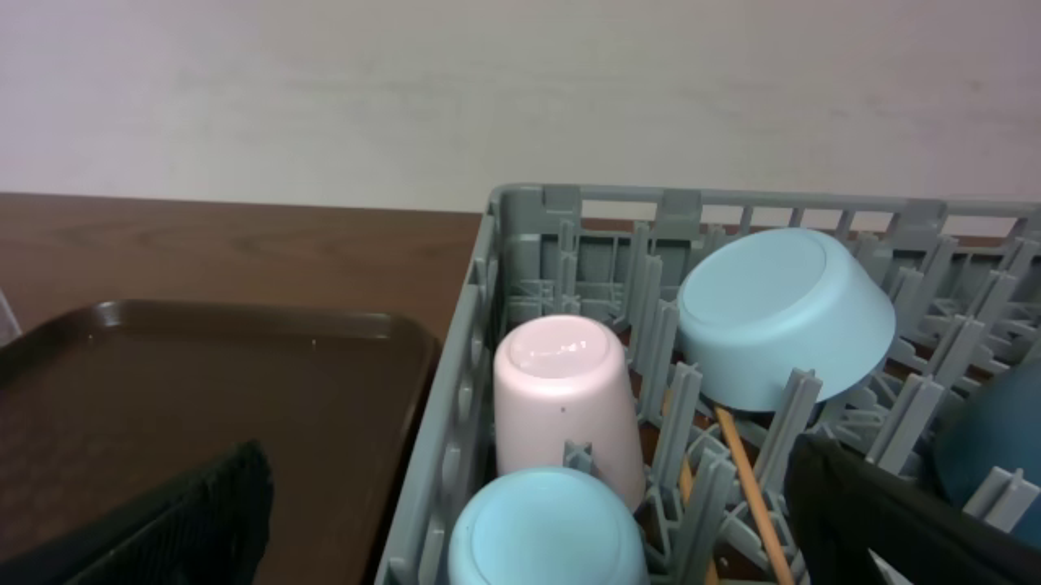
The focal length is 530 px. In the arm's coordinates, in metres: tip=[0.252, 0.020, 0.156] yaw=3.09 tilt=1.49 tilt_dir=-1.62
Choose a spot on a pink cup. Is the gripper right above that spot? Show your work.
Pink cup: at (561, 372)
Where the gripper would land: below the image
Offset right in the image ≈ 0.017 m
Offset up in the image ≈ 0.105 m
Image right, in the arm's axes = (cos(yaw), sin(yaw)) = (cos(3.09), sin(3.09)) = (-0.999, 0.052)
Image up, in the arm's axes = (-sin(yaw), cos(yaw)) = (-0.052, -0.999)
Move = offset right × image right + offset up × image up = 0.017 × (-0.999, 0.052) + 0.105 × (-0.052, -0.999) = (-0.022, -0.104) m
Goal = tip + move = (0.252, 0.020) + (-0.022, -0.104) = (0.230, -0.084) m
Length of the move = √((-0.022)² + (-0.104)²) = 0.106 m
Lined up (within 0.02 m)? 0.106 ≥ 0.02, so no
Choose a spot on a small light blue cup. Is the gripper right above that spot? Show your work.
Small light blue cup: at (547, 530)
Where the gripper would land: below the image
Offset right in the image ≈ 0.008 m
Offset up in the image ≈ 0.033 m
Image right, in the arm's axes = (cos(yaw), sin(yaw)) = (cos(3.09), sin(3.09)) = (-0.999, 0.052)
Image up, in the arm's axes = (-sin(yaw), cos(yaw)) = (-0.052, -0.999)
Move = offset right × image right + offset up × image up = 0.008 × (-0.999, 0.052) + 0.033 × (-0.052, -0.999) = (-0.010, -0.033) m
Goal = tip + move = (0.252, 0.020) + (-0.010, -0.033) = (0.242, -0.013) m
Length of the move = √((-0.010)² + (-0.033)²) = 0.034 m
Lined up (within 0.02 m)? 0.034 ≥ 0.02, so no
